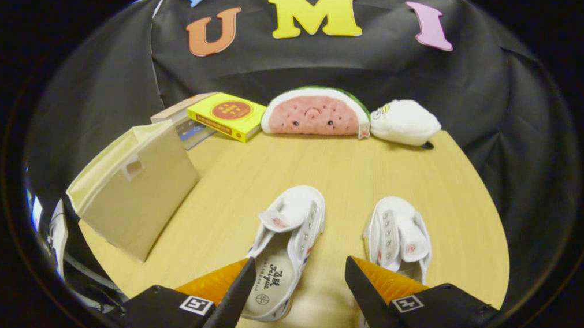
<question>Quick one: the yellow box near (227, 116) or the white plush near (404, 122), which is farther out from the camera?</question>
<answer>yellow box</answer>
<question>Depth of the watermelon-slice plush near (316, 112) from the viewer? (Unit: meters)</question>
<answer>0.453</answer>
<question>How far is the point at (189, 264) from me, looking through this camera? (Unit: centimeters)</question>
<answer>20.7</answer>
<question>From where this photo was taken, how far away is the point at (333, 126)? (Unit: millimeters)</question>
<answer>464</answer>
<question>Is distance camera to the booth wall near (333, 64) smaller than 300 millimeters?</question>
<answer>nope</answer>
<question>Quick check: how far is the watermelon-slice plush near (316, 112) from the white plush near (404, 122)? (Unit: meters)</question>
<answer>0.225</answer>
